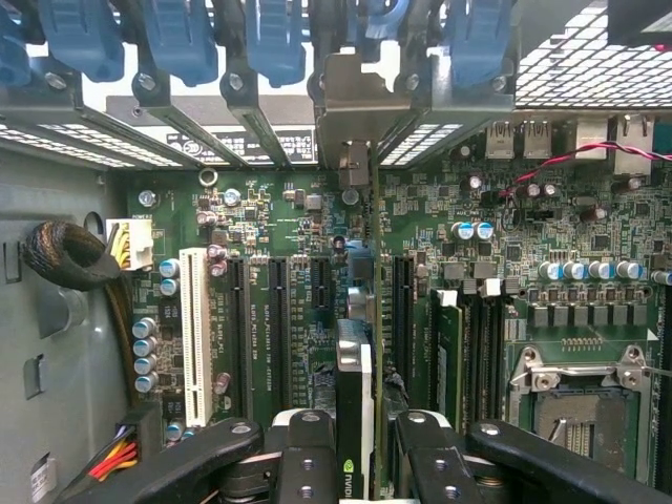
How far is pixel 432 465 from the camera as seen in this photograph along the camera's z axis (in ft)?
0.275

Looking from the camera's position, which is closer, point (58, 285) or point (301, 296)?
point (58, 285)

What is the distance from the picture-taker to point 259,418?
21.3 centimetres

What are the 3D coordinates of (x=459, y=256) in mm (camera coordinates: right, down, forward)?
(63, 0, 209)

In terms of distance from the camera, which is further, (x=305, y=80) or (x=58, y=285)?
(x=58, y=285)

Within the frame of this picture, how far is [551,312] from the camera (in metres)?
0.210

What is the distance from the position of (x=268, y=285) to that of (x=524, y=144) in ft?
0.458

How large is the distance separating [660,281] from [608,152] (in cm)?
8.1

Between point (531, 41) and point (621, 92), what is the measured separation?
0.075m

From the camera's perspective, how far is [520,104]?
16.6 cm

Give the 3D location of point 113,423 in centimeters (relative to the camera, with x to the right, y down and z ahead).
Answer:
(-10.8, 8.2, 20.0)

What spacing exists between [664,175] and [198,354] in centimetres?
25.0

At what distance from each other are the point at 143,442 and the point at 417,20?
0.662 feet

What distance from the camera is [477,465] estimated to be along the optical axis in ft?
0.304

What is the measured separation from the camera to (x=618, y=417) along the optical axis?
0.713 feet

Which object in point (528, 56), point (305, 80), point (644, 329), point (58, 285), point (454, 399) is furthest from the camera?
point (644, 329)

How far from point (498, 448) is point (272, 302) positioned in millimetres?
134

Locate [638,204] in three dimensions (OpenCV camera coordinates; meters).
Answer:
(0.156, -0.027, 0.210)

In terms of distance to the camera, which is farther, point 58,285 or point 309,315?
point 309,315

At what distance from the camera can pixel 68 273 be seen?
145mm

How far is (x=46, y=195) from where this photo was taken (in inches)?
6.13

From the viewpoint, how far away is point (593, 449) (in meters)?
0.218

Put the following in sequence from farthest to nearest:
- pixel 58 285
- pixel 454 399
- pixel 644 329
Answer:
pixel 644 329
pixel 454 399
pixel 58 285
